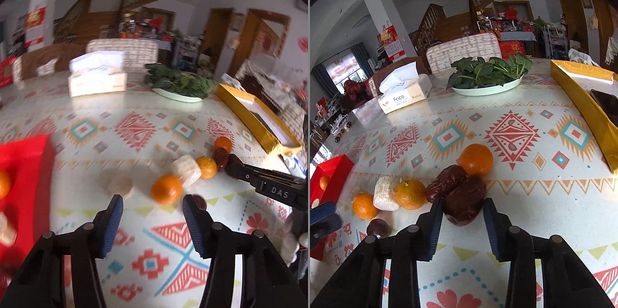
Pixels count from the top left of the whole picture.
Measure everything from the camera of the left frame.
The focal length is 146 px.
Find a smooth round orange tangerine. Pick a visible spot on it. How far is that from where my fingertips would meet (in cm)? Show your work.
Where the fingertips would meet: pixel (153, 197), depth ≈ 13.1 cm
Smooth round orange tangerine: pixel (167, 189), depth ≈ 14.5 cm
Ahead = object depth - fingertip depth = 14.5 - 13.1 = 1.4 cm
Right of the fingertips ≈ 1.4 cm
Down from the fingertips ≈ -0.5 cm
Total distance = √(ahead² + right² + down²) = √(1.4² + 1.4² + (-0.5)²) = 2.0 cm
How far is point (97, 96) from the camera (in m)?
0.311
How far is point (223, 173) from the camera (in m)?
0.216
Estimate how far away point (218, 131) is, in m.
0.293
